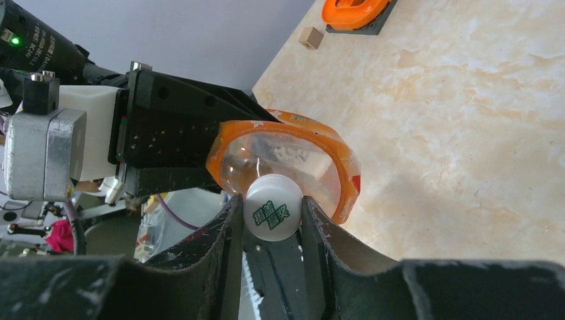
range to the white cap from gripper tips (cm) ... 1.4
